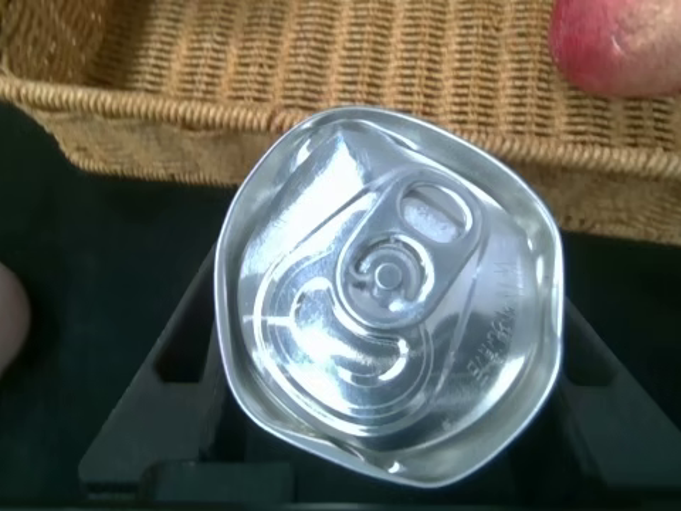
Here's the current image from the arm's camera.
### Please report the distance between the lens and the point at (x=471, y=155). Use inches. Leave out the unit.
3.7

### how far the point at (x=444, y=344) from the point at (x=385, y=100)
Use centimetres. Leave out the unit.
17.9

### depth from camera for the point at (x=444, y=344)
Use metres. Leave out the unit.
0.086

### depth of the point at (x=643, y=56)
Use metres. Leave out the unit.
0.185

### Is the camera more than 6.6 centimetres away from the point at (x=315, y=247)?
yes

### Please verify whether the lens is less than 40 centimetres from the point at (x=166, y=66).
yes

